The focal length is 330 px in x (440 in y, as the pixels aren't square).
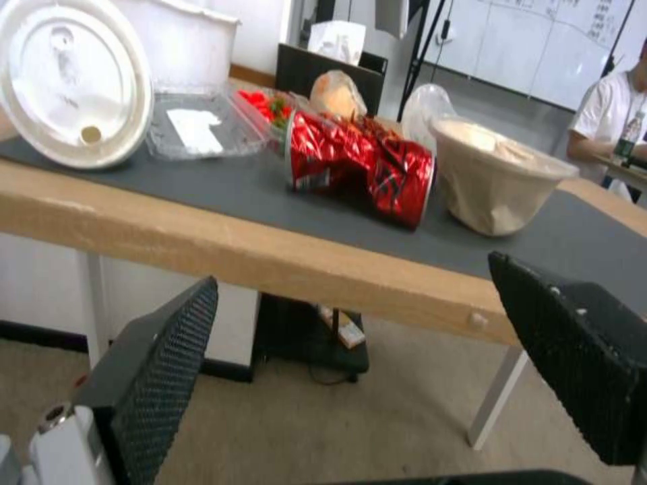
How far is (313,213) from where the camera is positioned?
0.263m

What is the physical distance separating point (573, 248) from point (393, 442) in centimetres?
84.3

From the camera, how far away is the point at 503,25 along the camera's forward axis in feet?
7.741

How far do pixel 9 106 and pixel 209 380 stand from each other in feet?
3.116

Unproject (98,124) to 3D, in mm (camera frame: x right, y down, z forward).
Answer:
(-147, -62, 211)

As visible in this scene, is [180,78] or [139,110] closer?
[139,110]

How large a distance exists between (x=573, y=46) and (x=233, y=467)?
306.6cm

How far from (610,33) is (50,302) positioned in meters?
3.541

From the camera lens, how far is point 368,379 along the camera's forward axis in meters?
1.223

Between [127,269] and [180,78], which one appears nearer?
[180,78]

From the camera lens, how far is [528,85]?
2524 mm

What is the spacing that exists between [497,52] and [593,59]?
77.4 centimetres

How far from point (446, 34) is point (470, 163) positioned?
2452 millimetres

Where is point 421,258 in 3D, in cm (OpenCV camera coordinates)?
(7.3, 0.4, 24.9)

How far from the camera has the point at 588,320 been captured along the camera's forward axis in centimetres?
7.6

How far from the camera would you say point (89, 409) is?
0.217 ft

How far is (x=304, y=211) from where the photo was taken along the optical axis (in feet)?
0.855

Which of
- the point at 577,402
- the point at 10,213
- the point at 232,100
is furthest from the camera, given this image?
the point at 232,100

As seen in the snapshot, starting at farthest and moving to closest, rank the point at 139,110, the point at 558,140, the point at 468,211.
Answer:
the point at 558,140, the point at 468,211, the point at 139,110

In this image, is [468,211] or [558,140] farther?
[558,140]

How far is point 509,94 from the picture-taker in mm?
2808

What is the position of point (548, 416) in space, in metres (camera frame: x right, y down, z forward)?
(0.891, 0.495, 1.308)

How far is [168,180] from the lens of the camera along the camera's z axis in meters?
0.242
